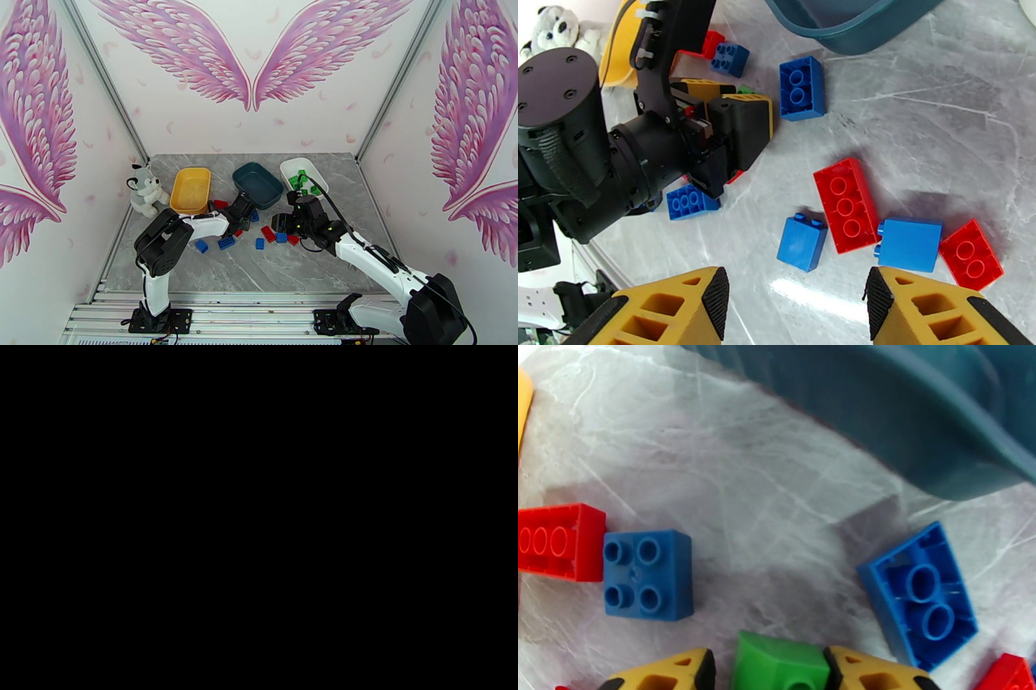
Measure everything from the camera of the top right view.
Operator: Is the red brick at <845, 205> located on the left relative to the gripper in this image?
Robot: no
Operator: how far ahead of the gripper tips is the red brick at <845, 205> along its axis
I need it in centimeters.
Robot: 10.4
